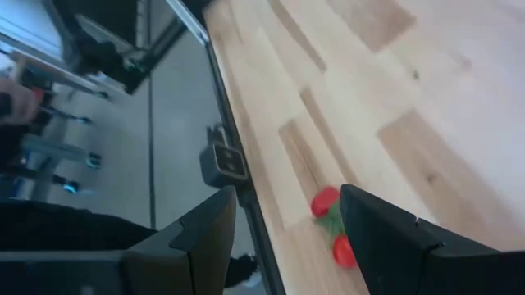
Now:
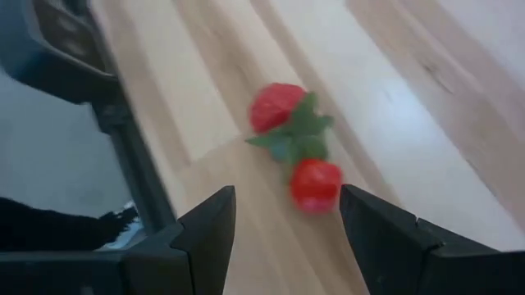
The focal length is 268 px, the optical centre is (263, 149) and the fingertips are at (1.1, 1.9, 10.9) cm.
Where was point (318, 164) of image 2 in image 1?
[347, 240]
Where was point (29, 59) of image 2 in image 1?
[215, 176]
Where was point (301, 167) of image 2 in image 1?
[338, 240]
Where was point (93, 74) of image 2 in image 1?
[239, 179]
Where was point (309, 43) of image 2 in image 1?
[351, 157]
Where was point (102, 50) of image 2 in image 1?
[243, 163]
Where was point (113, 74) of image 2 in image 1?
[248, 176]
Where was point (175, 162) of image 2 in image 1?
[276, 229]
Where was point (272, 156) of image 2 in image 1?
[323, 231]
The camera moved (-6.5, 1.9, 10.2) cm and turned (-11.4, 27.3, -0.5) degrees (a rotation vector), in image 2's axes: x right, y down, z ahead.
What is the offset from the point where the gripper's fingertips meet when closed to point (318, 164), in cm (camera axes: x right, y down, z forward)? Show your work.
In image 1: (347, 240)
Lens distortion: small
Corrected for the turn = (347, 240) rotated by (11.4, -27.3, 0.5) degrees = (215, 181)
Shift in x = 215 − 318 = -103 px
Pixels from centre = 215 − 263 = -48 px
Depth = (focal length × move right − pixels from centre × move ahead) / shift = (268 × (-6.5) − (-48) × 10.2) / (-103) = (-1742 − (-489.6)) / (-103) = -1252.4 / (-103) = 12.2 cm
Right of the camera = (x − centre x) × depth / focal length = (318 − 263) × 12.2 / 268 = 2.5 cm
Down from the camera = (y − centre y) × depth / focal length = (164 − 149) × 12.2 / 268 = 0.7 cm
From the fingertips = (right, down, depth) − fingertips = (2.5, 0.7, 12.2) − (1.1, 1.9, 10.9) = (1.4, -1.2, 1.3) cm
Would the fingertips close on that exact spot? no
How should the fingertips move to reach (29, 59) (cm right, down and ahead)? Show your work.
In image 1: (215, 176)
Lens distortion: small
Corrected for the turn = (215, 176) rotated by (11.4, -27.3, 0.5) degrees = (57, 120)
Shift in y = 120 − 59 = 61 px
Pixels from centre = 120 − 149 = -29 px
Depth = (focal length × move down − pixels from centre × move ahead) / shift = (268 × 1.9 − (-29) × 10.2) / 61 = (509.2 − (-295.8)) / 61 = 805 / 61 = 13.2 cm
Right of the camera ≈ -11.7 cm
Down from the camera ≈ -4.5 cm
From the fingertips = (right, down, depth) − fingertips = (-11.7, -4.5, 13.2) − (1.1, 1.9, 10.9) = (-12.8, -6.4, 2.3) cm
Would the fingertips close on that exact spot? no
